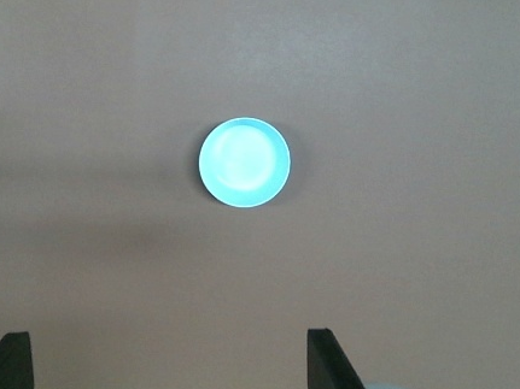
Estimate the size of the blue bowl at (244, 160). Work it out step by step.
Physical size ≈ 12.3 cm
Edge pixels: (199, 162), (290, 162)
Size in the image = 290 − 199 = 91 px
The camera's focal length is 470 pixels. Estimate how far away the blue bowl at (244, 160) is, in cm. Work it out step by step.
Depth = focal length × physical size / size in the image = 470 × 12.3 / 91 = 63.5 cm
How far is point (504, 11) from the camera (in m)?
0.621
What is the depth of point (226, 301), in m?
0.695
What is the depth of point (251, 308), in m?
0.696
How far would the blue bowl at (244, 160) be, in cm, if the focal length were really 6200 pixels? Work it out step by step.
Depth = focal length × physical size / size in the image = 6200 × 12.3 / 91 = 838.0 cm
